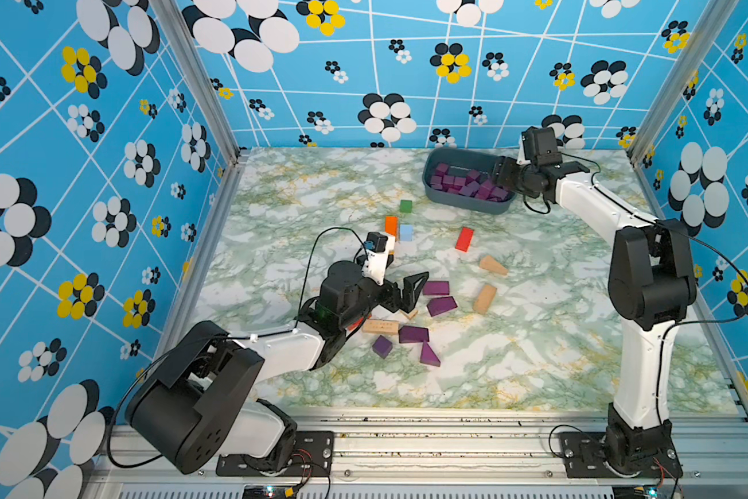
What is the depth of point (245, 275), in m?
0.98
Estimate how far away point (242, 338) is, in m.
0.52
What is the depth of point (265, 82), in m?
1.09
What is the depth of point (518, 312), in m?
0.93
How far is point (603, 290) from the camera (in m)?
0.96
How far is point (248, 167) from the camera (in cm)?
120.4
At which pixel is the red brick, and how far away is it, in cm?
(465, 234), 105.8 cm
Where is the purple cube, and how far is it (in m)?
(382, 347), 0.863 m
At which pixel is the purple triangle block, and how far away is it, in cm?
(428, 356), 84.5 cm
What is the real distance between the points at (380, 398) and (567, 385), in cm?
36.7
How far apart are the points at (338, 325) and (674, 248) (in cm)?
50.6
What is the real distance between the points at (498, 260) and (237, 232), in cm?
65.0
